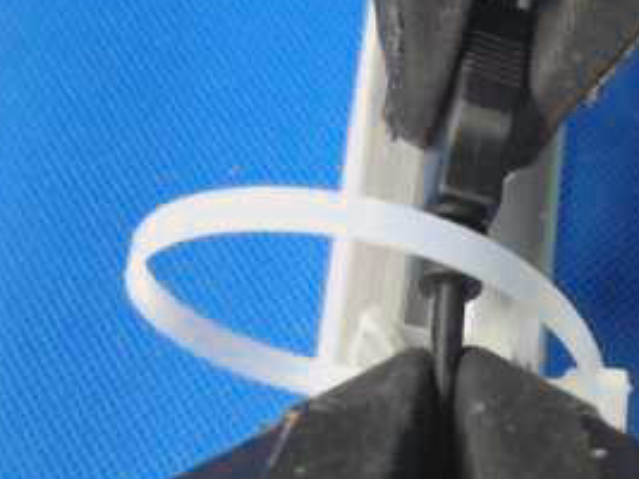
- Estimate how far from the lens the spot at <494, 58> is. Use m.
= 0.168
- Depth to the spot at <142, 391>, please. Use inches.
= 8.7
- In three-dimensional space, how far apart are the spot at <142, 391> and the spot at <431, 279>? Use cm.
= 7.0
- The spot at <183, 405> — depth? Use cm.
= 22.1
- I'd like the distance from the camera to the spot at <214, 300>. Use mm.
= 228
